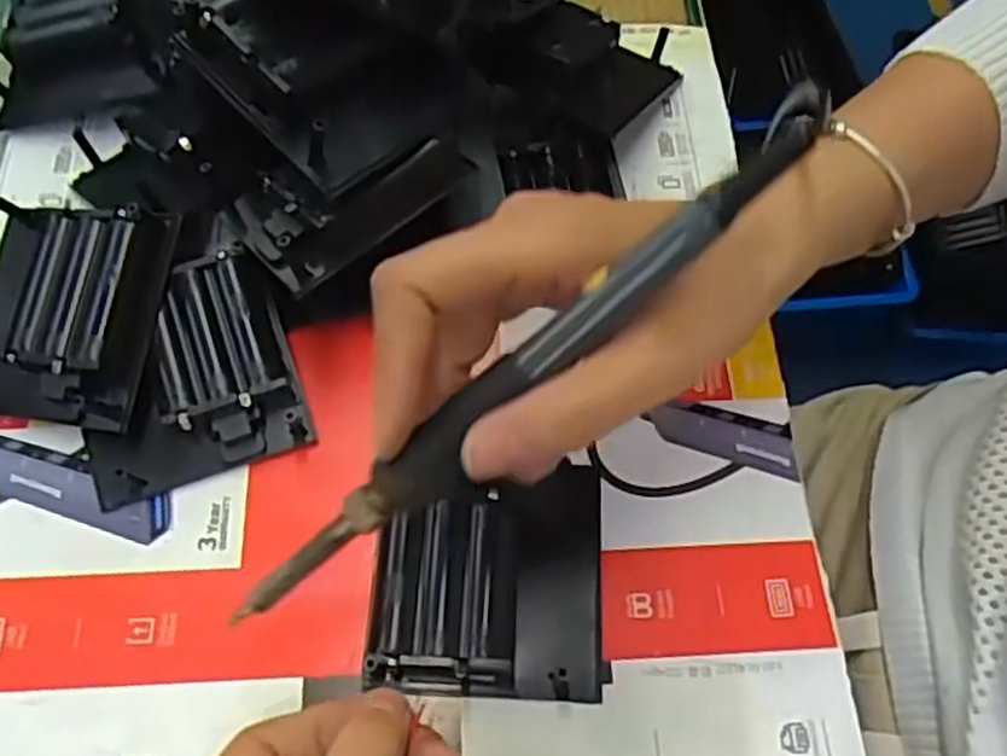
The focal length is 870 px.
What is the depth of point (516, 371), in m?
0.225
